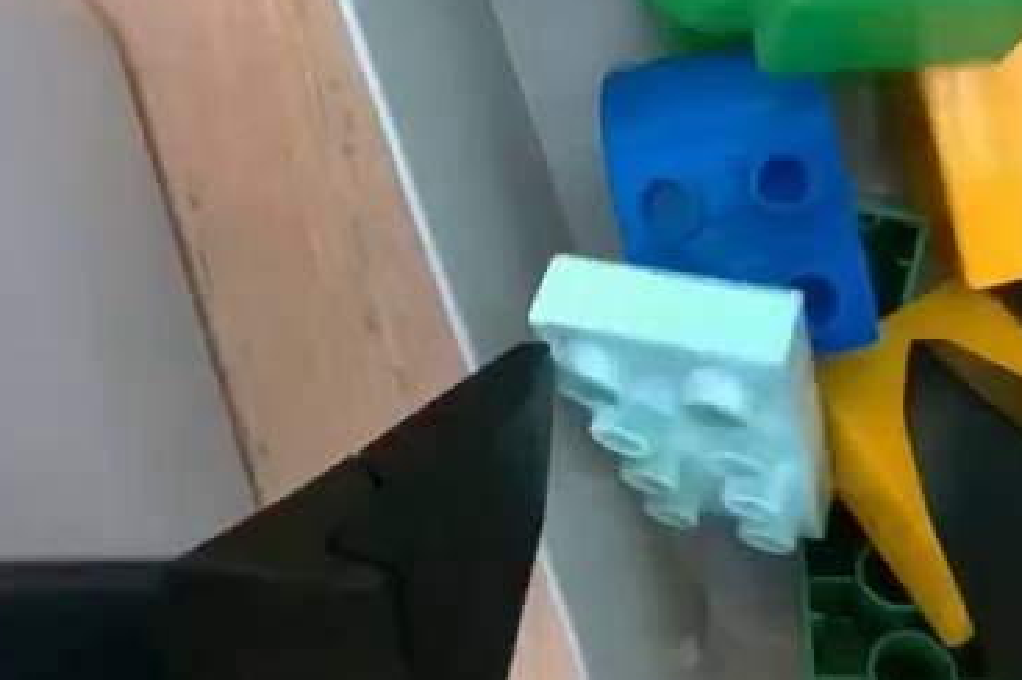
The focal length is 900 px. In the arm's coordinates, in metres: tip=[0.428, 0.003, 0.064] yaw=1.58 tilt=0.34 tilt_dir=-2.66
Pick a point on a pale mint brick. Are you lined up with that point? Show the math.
Pale mint brick: at (687, 392)
Where the gripper would land: (727, 377)
Offset right in the image ≈ -0.004 m
Offset up in the image ≈ -0.002 m
Image right, in the arm's axes = (cos(yaw), sin(yaw)) = (cos(1.58), sin(1.58)) = (-0.009, 1.000)
Image up, in the arm's axes = (-sin(yaw), cos(yaw)) = (-1.000, -0.009)
Move = offset right × image right + offset up × image up = -0.004 × (-0.009, 1.000) + (-0.002) × (-1.000, -0.009) = (0.002, -0.004) m
Goal = tip + move = (0.428, 0.003) + (0.002, -0.004) = (0.430, -0.001) m
Length of the move = √(0.002² + (-0.004)²) = 0.004 m
Lined up (within 0.02 m)? 0.004 < 0.02, so yes
